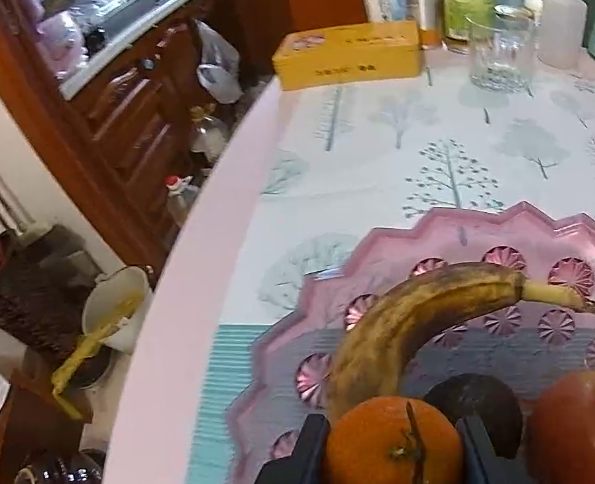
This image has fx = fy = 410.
camera range to the browned banana at (409, 319) - 18.1 centimetres
the yellow box at (350, 54) depth value - 47.5 centimetres
the surface at (80, 135) distance to camera - 97.9 centimetres
distant one of the bottle at (467, 1), the surface at (213, 332) - the bottle at (467, 1)
depth at the surface at (151, 101) - 136.8 centimetres
farther of the surface at (160, 26) and the surface at (352, 341) - the surface at (160, 26)
